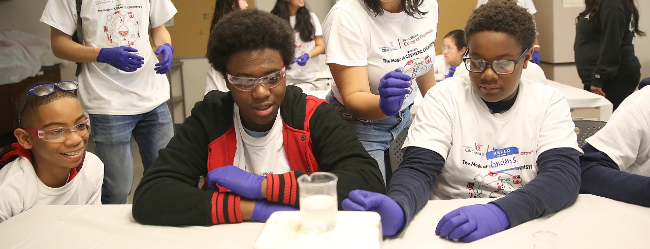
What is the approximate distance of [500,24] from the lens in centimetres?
133

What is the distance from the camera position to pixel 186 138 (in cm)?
136

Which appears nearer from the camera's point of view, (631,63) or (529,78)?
(529,78)

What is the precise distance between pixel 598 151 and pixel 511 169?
258 mm

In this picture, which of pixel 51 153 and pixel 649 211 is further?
pixel 51 153

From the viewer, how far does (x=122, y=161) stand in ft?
6.79

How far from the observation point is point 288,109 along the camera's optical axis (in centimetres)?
139

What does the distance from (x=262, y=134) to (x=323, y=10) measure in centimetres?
410

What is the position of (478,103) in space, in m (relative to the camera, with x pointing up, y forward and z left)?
(0.06, 1.42, -0.46)

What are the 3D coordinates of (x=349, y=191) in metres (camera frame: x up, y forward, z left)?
(-0.17, 1.19, -0.06)

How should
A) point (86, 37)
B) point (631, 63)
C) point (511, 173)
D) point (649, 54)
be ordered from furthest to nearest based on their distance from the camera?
point (649, 54) → point (631, 63) → point (86, 37) → point (511, 173)

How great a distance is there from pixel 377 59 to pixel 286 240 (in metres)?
0.91

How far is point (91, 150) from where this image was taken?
4.58 m

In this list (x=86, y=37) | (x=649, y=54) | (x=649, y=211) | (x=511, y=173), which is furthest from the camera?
(x=649, y=54)

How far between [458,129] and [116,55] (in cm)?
134

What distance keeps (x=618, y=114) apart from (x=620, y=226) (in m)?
0.49

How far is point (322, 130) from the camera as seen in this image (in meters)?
1.35

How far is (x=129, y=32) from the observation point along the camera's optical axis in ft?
6.64

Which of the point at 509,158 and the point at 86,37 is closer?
the point at 509,158

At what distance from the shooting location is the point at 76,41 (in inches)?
80.3

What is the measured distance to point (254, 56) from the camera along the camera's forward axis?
4.21ft

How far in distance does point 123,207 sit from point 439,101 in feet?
3.16

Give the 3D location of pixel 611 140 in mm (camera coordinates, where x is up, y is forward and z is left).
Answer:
(-45, 1354, -823)
